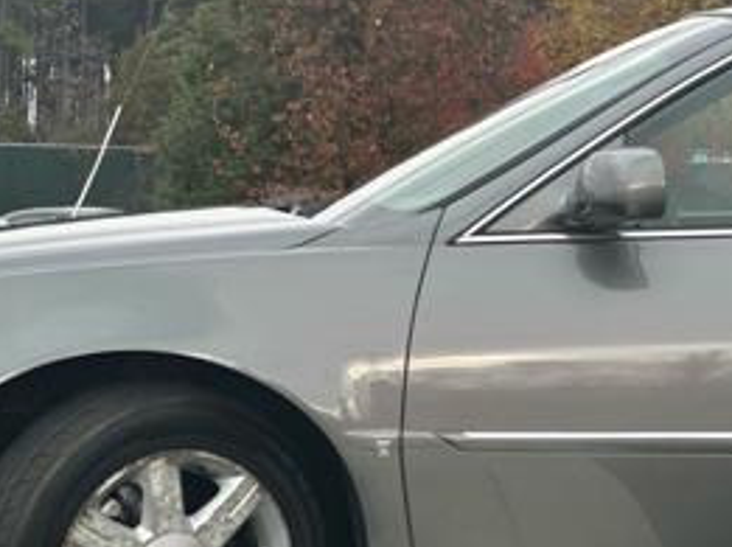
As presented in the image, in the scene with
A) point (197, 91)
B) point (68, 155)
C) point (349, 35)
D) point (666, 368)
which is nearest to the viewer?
point (666, 368)

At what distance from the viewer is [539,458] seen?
552cm

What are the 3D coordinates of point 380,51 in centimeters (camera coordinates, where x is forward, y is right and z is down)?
(3030, 15, -238)

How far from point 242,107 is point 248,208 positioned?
26781 mm

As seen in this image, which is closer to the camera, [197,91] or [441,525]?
[441,525]

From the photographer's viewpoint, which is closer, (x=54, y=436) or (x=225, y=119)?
(x=54, y=436)

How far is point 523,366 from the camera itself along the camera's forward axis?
5524 mm

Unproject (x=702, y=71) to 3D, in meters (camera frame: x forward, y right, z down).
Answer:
(5.80, 0.69, -0.42)

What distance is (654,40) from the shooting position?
6.10 metres

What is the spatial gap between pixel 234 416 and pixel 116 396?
24cm

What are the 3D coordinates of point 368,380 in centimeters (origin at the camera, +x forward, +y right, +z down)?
(557, 1, 21)

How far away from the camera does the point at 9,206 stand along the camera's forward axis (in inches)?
2137

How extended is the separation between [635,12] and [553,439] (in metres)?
51.2

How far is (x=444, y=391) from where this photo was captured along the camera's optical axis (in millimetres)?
5538

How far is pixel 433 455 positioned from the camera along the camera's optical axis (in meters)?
5.54

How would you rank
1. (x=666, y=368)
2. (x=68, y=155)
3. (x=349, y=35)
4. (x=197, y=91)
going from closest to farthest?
1. (x=666, y=368)
2. (x=349, y=35)
3. (x=197, y=91)
4. (x=68, y=155)

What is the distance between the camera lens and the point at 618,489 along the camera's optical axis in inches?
217

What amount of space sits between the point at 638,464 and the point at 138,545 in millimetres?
988

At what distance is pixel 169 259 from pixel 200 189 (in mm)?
31314

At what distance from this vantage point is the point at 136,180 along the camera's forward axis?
179 feet

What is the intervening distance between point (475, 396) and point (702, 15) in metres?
1.20

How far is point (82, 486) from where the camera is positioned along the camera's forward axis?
5.52 m

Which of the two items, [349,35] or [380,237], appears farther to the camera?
[349,35]
